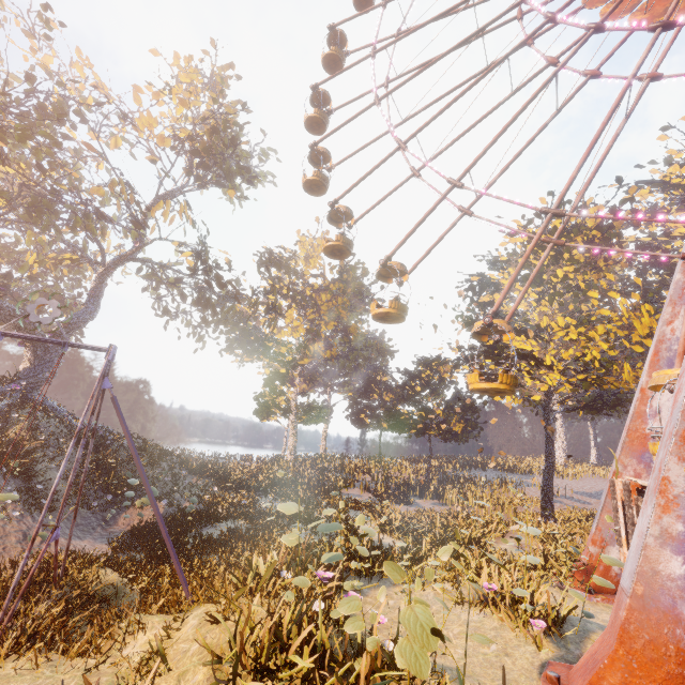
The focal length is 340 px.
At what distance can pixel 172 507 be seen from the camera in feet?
56.5

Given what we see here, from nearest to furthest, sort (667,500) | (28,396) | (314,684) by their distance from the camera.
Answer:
(314,684)
(667,500)
(28,396)

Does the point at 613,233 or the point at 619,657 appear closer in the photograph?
the point at 619,657

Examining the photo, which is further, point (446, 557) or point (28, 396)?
point (28, 396)

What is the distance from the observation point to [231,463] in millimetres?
39375

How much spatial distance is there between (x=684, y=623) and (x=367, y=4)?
35889 mm

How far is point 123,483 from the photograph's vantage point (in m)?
17.2

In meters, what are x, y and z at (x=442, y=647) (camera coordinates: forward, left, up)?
(8.20, -2.39, -7.29)

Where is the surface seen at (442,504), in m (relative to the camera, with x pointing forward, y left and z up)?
(24.52, -7.16, -11.61)

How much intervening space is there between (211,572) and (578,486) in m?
36.1

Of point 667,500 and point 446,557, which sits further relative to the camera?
point 667,500

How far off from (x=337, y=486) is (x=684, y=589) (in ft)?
74.1

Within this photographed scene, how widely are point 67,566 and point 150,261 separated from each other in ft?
71.3

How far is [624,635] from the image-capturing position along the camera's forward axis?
5930 mm

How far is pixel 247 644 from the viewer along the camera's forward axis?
6.04m

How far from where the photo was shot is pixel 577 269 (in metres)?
21.0

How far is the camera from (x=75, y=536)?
539 inches

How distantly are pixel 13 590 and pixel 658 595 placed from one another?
1173cm

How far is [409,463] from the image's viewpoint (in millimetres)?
40375

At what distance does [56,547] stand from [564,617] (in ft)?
40.5

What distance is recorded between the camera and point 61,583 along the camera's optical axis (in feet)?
28.7

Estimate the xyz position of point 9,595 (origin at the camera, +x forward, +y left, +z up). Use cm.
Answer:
(652, 634, -482)

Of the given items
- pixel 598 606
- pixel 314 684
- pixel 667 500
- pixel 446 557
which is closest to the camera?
pixel 446 557
